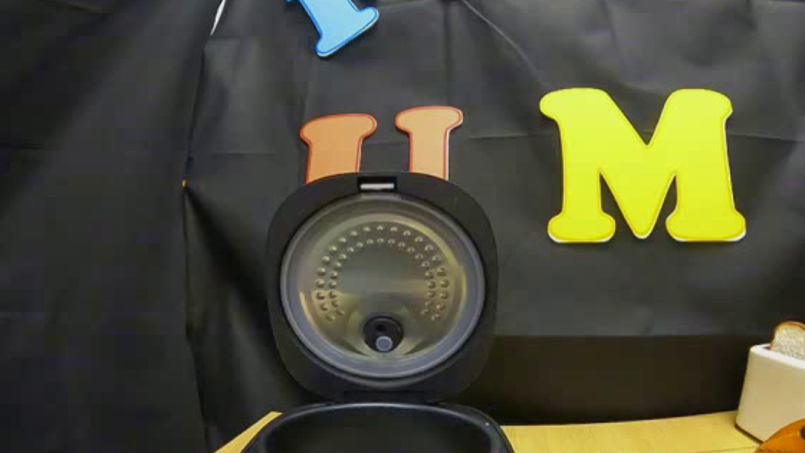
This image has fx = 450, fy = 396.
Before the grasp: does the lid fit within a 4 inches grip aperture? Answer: No
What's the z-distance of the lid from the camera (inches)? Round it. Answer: I'd estimate 17 inches.
